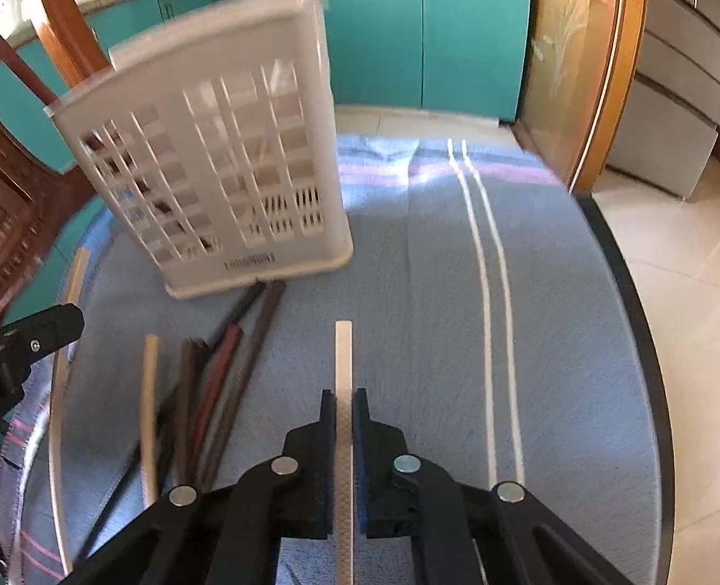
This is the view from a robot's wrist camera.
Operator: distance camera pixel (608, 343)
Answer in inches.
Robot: That's 6.2 in.
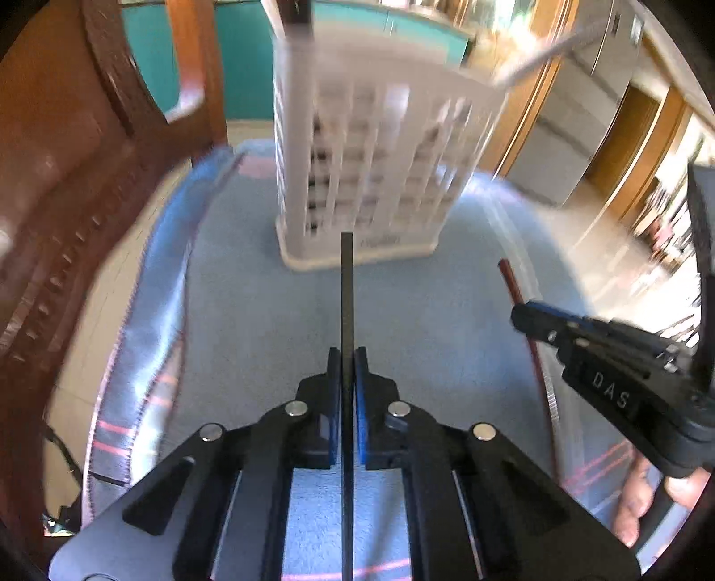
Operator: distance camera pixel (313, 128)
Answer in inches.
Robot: That's 4.6 in.
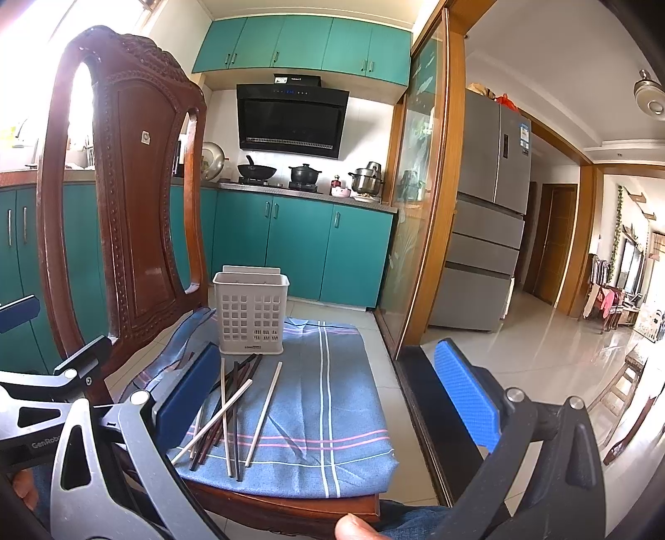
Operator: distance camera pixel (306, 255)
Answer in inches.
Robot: That's 72.0 in.
